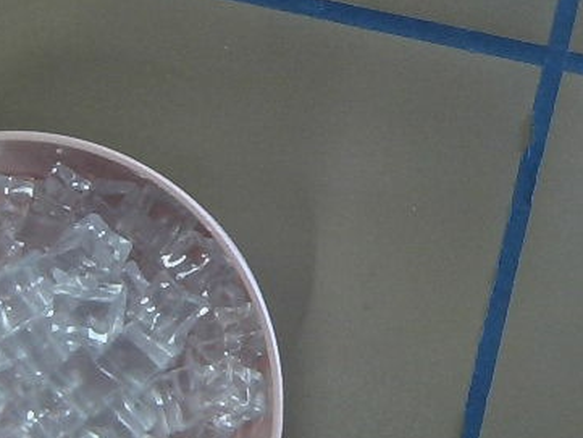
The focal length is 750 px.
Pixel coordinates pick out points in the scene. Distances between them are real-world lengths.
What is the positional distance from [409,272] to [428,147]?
6.2 centimetres

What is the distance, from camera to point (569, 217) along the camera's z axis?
357 millimetres

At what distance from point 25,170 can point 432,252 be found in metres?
0.190

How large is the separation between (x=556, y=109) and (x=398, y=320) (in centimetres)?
13.0

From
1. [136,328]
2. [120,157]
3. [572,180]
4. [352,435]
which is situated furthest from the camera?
[352,435]

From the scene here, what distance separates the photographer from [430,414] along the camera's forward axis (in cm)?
37.4

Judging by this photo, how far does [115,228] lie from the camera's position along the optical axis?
332 mm

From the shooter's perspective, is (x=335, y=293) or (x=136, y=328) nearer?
(x=136, y=328)

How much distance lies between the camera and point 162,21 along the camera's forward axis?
372 millimetres

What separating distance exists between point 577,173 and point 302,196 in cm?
13.5

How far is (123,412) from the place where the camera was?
1.076ft

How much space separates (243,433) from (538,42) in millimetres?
226

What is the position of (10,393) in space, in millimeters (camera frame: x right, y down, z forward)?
(-118, 73, 332)

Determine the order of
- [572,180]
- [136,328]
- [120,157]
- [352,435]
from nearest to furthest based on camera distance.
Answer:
[120,157]
[136,328]
[572,180]
[352,435]

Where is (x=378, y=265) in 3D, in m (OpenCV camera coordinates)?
(0.043, 0.023, 0.370)

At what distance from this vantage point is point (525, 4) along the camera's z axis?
350mm

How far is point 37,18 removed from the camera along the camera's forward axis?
38.0 centimetres

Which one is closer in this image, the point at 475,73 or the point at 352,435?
the point at 475,73

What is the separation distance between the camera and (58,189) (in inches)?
13.22

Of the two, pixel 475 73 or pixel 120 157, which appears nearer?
pixel 120 157

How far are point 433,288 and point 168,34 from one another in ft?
0.597

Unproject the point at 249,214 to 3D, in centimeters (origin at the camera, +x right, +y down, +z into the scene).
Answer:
(-2.1, -0.3, 37.5)

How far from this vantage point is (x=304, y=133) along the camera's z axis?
1.209 ft
